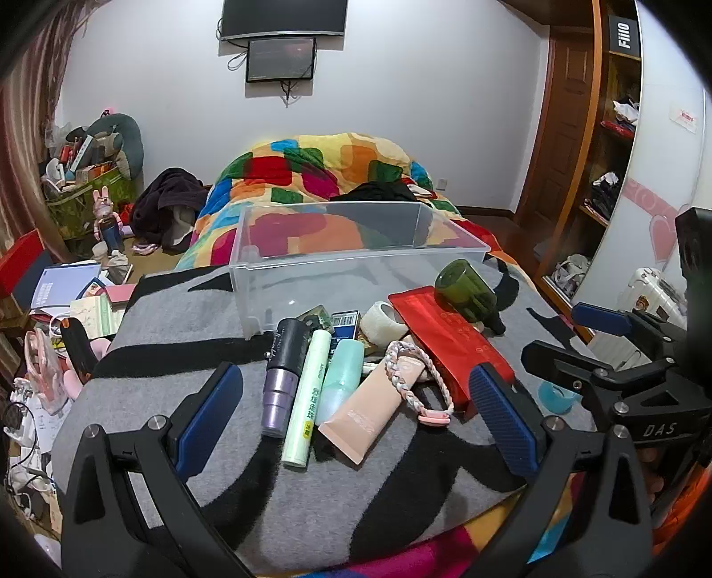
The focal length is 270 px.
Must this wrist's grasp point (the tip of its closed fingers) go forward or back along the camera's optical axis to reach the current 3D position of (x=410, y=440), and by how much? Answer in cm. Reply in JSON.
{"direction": "forward", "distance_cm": 3.2}

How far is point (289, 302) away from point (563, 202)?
227.6 cm

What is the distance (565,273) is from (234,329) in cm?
167.2

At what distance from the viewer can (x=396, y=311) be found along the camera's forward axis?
24.2cm

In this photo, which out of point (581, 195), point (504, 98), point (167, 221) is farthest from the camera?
point (504, 98)

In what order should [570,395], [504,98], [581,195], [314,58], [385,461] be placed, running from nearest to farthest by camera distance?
[385,461] < [570,395] < [581,195] < [314,58] < [504,98]

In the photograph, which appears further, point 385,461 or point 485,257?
point 485,257

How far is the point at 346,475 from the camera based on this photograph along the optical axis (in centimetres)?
13.9

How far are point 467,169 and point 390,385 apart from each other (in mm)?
2250

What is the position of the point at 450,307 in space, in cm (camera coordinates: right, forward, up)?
(8.8, 24.7, -2.0)

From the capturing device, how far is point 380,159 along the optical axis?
0.929 metres

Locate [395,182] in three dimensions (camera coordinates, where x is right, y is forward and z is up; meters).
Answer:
(0.141, 0.925, 0.373)

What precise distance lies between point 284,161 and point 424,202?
19.15 inches

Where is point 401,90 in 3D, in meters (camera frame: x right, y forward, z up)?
(0.301, 1.462, 1.311)

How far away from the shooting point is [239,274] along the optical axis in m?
0.198

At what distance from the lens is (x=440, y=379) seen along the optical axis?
0.187 metres

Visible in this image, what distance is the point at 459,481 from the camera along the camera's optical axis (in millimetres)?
133

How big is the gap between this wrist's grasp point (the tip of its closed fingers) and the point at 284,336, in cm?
8.3

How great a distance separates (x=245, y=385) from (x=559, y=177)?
240.0 cm

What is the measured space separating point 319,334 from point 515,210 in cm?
271.2

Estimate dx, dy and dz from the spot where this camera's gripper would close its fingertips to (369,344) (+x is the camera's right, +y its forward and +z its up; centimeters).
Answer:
(1.1, 9.7, -1.4)

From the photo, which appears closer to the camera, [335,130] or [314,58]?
[314,58]

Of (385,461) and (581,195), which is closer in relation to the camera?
(385,461)

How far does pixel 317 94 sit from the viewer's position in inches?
54.24

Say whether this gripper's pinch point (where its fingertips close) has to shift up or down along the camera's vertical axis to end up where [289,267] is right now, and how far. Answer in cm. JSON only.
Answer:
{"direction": "up", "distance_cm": 5.0}

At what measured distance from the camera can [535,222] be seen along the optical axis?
1984 mm

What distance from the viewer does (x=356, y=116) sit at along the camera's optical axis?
5.044 ft
